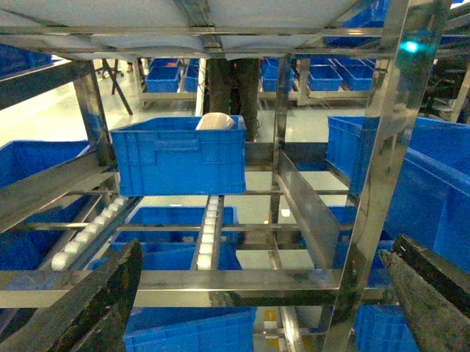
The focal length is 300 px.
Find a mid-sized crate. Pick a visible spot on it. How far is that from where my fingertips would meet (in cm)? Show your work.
Where the fingertips would meet: pixel (266, 250), depth ≈ 10.0 cm
Mid-sized crate: pixel (180, 155), depth ≈ 70.1 cm
Forward = object depth - fingertip depth = 70.1 - 10.0 = 60.1 cm
Right of the fingertips ≈ -15.1 cm
Down from the fingertips ≈ -8.9 cm
Distance = sqrt(forward^2 + right^2 + down^2) = sqrt(60.1^2 + (-15.1)^2 + (-8.9)^2) = 62.6 cm
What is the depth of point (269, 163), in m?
1.131
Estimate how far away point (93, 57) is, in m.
0.861
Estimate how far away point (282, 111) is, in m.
1.044
